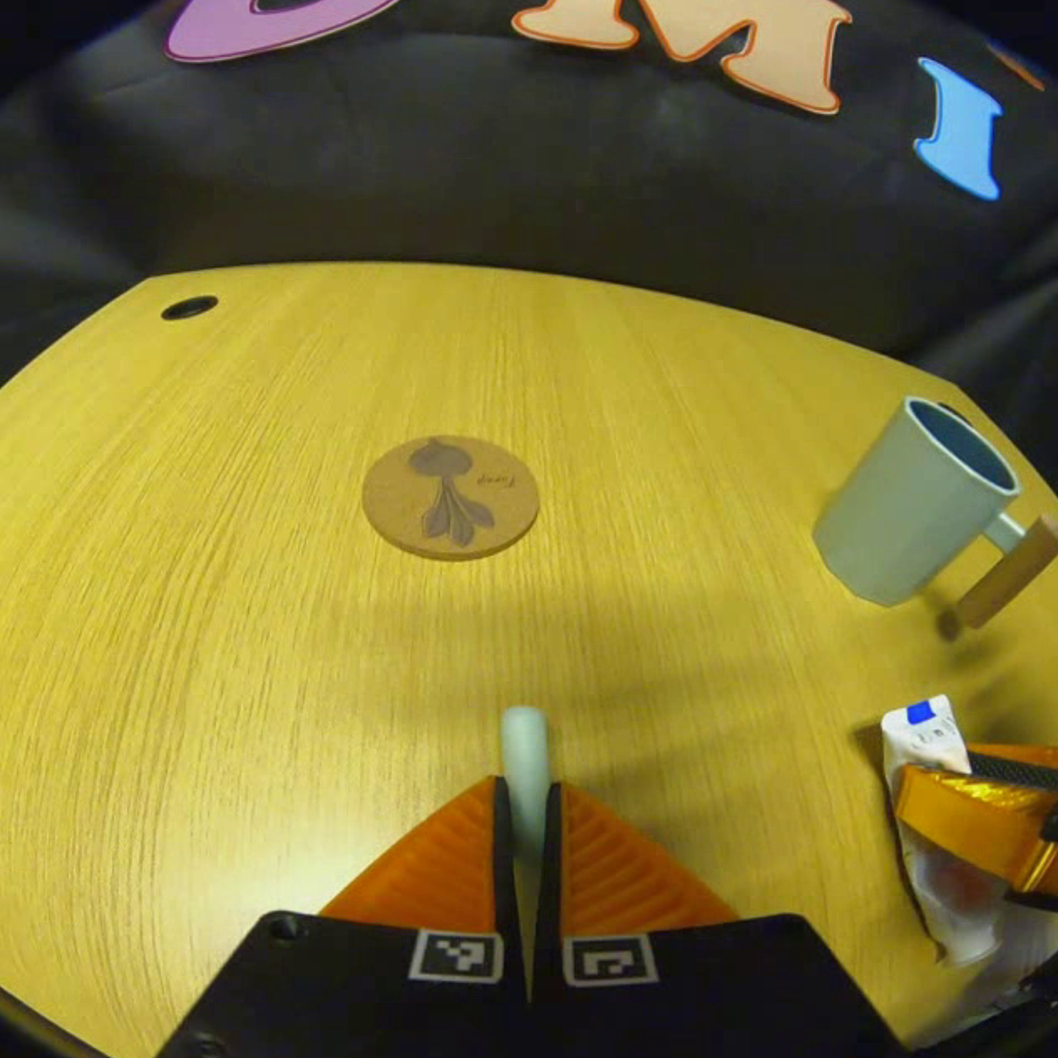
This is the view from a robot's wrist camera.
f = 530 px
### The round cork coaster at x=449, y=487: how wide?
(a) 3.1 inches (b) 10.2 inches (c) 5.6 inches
(a)

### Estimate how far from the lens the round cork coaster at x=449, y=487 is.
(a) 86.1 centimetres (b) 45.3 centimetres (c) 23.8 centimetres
(c)

